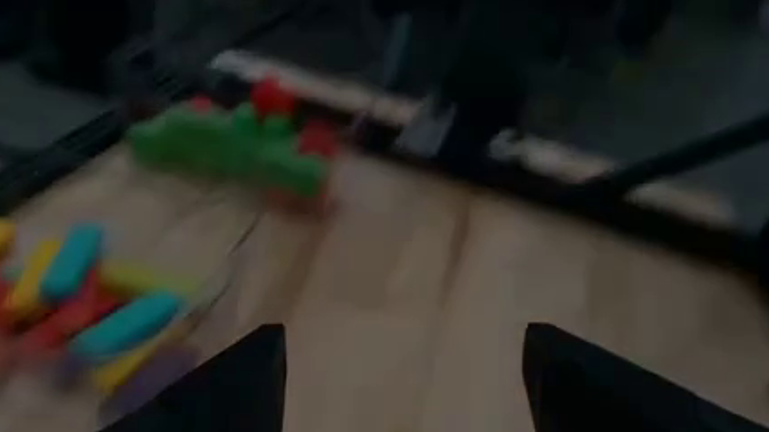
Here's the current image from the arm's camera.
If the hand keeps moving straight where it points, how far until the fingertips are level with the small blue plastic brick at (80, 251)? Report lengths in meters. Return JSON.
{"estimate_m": 0.313}

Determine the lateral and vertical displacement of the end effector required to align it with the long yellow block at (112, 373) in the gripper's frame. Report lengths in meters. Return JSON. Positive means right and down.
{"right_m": -0.177, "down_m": 0.154}

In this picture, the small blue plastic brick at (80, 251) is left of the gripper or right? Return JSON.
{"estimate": "left"}

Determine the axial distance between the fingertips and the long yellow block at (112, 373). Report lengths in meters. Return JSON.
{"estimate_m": 0.243}

